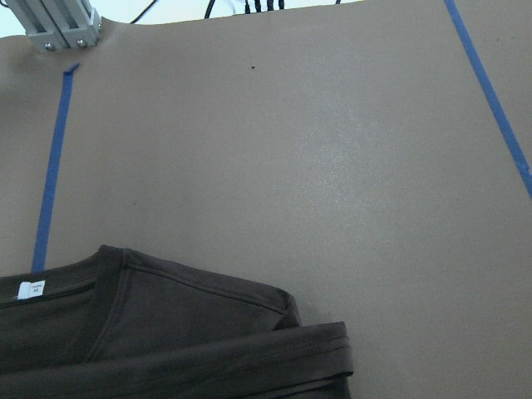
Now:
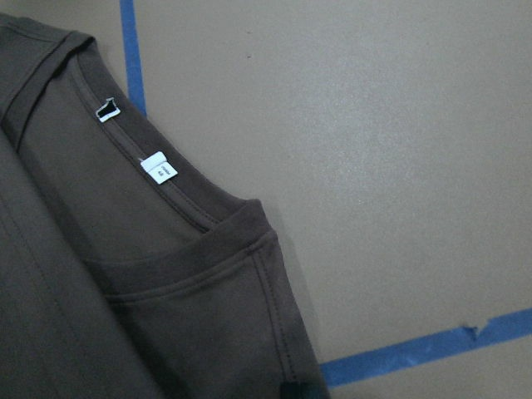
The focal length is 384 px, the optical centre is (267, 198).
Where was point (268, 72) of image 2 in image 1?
[145, 219]
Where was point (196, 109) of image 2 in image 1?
[85, 242]
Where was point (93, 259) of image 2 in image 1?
out of view
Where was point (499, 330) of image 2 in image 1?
out of view
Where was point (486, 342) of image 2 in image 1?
out of view
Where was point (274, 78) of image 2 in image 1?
[148, 226]
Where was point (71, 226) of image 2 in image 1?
out of view
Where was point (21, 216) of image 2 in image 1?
out of view
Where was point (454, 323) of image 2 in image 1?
out of view
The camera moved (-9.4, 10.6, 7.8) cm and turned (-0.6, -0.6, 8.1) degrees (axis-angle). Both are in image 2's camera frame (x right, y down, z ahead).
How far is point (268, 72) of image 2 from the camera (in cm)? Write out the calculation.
In image 1: (145, 219)
Lens distortion: small
Corrected for the turn = (145, 219) rotated by (0.6, 0.6, -8.1) degrees = (153, 232)
Shift in y = 232 − 72 = 160 px
Pixels from centre = 232 − 198 = 34 px
Depth = (focal length × move down − pixels from centre × move ahead) ÷ shift = (384 × 10.6 − 34 × 7.8) ÷ 160 = (4070.4 − 265.2) ÷ 160 = 3805.2 ÷ 160 = 23.8 cm
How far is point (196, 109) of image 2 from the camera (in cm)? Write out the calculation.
In image 1: (85, 242)
Lens distortion: small
Corrected for the turn = (85, 242) rotated by (0.6, 0.6, -8.1) degrees = (98, 262)
Shift in y = 262 − 109 = 153 px
Pixels from centre = 262 − 198 = 64 px
Depth = (focal length × move down − pixels from centre × move ahead) ÷ shift = (384 × 10.6 − 64 × 7.8) ÷ 153 = (4070.4 − 499.2) ÷ 153 = 3571.2 ÷ 153 = 23.3 cm
